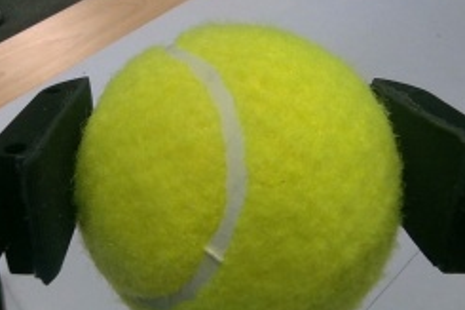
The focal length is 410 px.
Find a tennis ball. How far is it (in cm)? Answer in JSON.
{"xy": [238, 175], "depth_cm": 7.3}
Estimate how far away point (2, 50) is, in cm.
41.7
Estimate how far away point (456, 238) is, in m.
0.08
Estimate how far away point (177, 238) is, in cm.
7.5
